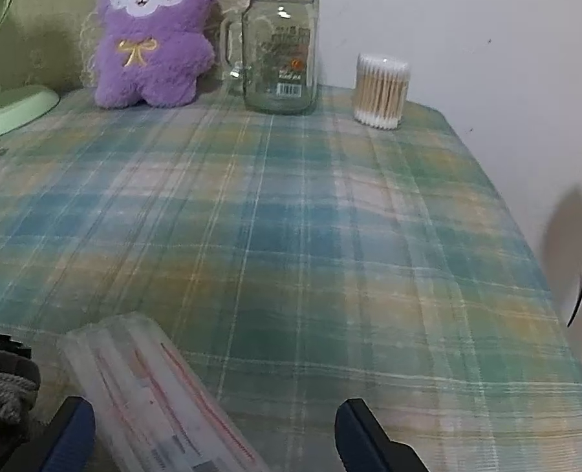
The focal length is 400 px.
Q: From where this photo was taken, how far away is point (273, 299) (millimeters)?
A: 197
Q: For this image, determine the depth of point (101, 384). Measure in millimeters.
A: 127
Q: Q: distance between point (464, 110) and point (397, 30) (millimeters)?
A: 144
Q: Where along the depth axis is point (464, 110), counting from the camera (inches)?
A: 19.9
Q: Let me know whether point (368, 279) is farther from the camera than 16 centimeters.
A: Yep
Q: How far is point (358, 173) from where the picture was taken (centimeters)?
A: 31.4
